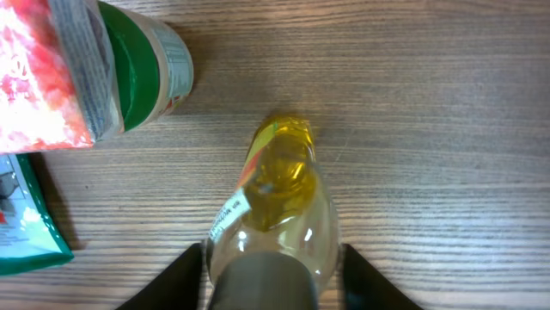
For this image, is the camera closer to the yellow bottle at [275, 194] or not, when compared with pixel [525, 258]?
Yes
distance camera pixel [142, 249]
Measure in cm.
25.5 centimeters
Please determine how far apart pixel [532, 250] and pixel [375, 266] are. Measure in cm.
12.7 centimeters
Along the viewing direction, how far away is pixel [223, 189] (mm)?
229 millimeters
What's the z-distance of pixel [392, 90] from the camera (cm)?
19.6 centimeters
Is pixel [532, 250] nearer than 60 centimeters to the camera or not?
Yes
